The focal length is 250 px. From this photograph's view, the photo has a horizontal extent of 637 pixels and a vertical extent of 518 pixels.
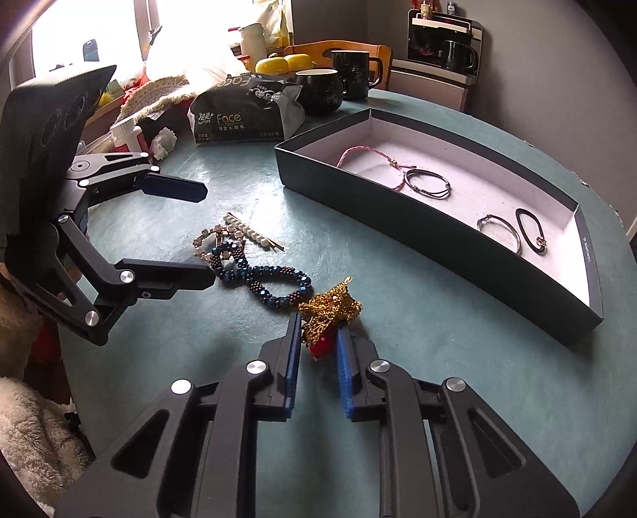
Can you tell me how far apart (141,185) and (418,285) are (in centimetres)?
20.6

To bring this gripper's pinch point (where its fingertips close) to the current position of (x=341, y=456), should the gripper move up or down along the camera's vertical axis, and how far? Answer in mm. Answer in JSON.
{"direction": "down", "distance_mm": 55}

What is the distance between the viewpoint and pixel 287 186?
219 mm

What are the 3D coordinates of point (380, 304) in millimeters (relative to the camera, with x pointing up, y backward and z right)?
(-25, -141, 39)

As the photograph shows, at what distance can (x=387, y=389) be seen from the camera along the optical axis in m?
0.067

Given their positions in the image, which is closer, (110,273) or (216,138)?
(110,273)

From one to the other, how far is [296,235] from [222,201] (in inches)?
3.61

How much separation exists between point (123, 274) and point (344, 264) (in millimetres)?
131

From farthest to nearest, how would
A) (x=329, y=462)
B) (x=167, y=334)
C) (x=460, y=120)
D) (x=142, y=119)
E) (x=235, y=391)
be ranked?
(x=460, y=120) > (x=142, y=119) > (x=167, y=334) > (x=329, y=462) > (x=235, y=391)

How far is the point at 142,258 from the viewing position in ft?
0.581

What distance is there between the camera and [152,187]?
0.148m

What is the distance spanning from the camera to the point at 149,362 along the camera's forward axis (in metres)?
0.119

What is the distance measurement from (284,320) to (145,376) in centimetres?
9.9

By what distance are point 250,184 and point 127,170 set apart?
0.125 metres

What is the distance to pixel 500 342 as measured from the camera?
0.115 m

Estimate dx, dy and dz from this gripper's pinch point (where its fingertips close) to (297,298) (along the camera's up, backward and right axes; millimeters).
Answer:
(15, -12, -11)

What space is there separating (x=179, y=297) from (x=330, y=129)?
215 millimetres

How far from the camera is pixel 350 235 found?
17.8cm

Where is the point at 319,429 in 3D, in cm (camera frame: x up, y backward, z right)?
(-8.1, -9.8, 0.2)

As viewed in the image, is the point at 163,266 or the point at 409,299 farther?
the point at 409,299

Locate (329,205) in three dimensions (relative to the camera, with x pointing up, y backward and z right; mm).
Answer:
(46, -197, 12)

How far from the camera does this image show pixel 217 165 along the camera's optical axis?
269 millimetres

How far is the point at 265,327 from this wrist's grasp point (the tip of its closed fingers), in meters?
0.030

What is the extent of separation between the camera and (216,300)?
148 mm

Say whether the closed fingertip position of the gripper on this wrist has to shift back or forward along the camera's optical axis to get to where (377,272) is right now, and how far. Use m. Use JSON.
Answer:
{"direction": "forward", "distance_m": 0.026}

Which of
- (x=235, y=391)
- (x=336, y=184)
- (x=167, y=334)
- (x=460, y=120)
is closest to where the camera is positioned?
(x=235, y=391)

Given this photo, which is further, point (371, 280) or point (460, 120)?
point (460, 120)
